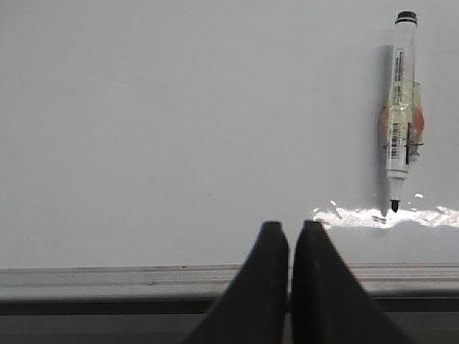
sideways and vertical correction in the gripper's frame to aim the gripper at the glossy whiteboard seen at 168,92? Left by 3.3 in; down by 1.6 in.
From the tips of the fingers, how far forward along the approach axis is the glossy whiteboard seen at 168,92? Approximately 9.8 in.
